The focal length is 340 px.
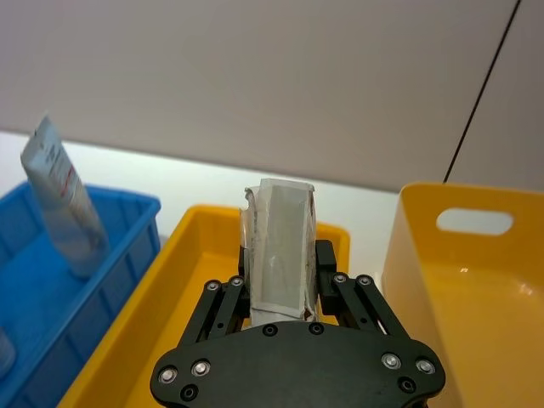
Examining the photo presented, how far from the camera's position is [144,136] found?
591 millimetres

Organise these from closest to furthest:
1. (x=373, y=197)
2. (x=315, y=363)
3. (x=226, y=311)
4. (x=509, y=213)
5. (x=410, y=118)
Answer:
(x=315, y=363)
(x=226, y=311)
(x=509, y=213)
(x=410, y=118)
(x=373, y=197)

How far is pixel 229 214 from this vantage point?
37.3 centimetres

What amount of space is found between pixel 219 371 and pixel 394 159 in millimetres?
486

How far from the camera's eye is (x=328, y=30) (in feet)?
1.396

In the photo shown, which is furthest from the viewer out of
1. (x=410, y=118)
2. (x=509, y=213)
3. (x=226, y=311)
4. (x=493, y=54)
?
(x=410, y=118)

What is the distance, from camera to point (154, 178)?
0.540 meters

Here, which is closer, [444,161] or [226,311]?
[226,311]

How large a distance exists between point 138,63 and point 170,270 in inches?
13.65

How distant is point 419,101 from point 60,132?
0.618 meters

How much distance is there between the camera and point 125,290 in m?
0.348

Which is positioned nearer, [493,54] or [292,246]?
[292,246]

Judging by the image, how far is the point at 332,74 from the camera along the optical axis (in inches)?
18.15

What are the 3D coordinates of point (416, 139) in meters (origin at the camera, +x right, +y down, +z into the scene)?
(0.214, -0.095, 0.498)

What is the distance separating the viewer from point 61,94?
22.28 inches

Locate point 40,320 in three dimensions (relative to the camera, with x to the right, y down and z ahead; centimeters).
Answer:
(-23.6, 11.9, 33.4)

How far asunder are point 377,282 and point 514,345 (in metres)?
0.148

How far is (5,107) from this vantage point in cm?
60.2

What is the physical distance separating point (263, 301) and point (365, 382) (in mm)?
54

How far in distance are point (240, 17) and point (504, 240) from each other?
0.429 metres

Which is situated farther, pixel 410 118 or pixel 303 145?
pixel 303 145

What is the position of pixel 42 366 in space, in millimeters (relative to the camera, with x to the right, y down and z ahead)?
(-170, 120, 243)

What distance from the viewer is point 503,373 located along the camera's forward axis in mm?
321
